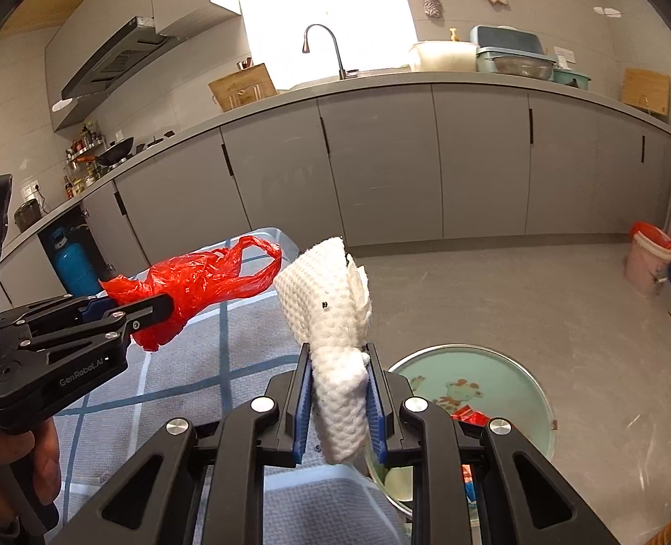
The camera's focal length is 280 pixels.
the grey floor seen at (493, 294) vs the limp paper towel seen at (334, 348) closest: The limp paper towel
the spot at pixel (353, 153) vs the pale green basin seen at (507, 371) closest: The pale green basin seen at (507, 371)
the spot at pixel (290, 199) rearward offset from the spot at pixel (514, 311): 31.5cm
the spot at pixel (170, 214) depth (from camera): 126.0cm
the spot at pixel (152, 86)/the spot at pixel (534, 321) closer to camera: The spot at pixel (534, 321)
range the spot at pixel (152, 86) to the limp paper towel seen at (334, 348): 223.7cm
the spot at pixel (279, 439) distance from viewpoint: 6.5cm
